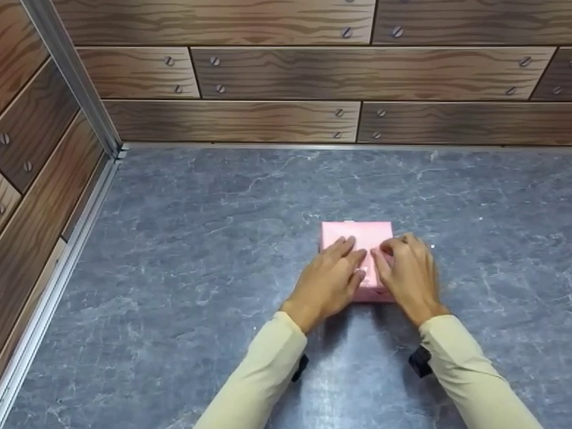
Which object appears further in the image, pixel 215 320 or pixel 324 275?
pixel 215 320

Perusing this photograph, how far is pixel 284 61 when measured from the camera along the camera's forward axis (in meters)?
0.733

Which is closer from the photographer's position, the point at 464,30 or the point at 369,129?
the point at 464,30

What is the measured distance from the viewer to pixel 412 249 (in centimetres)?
53.5

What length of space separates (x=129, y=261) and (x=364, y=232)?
43.6 cm

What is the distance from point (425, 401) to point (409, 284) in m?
0.178

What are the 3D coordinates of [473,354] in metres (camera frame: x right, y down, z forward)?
(0.222, 0.166, 0.446)

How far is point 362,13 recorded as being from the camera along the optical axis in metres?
0.645

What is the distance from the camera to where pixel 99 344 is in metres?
0.618

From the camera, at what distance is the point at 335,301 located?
0.514 m

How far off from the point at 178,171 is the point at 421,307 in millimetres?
583

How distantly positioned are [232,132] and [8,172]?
1.457 ft

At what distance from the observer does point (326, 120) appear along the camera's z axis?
841mm

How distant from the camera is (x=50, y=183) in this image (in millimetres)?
729

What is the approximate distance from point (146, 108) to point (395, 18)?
1.863 feet

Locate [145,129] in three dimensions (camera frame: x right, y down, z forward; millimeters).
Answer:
(-341, -208, 901)

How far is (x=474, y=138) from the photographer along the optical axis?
0.855m

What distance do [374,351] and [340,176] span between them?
0.367m

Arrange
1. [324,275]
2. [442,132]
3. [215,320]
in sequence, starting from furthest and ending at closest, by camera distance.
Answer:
[442,132] > [215,320] > [324,275]

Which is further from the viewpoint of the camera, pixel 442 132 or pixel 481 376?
pixel 442 132

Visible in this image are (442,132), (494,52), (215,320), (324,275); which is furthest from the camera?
(442,132)

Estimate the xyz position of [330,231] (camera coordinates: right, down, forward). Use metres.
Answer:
(0.077, 0.030, 0.646)

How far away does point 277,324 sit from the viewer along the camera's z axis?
46.8cm
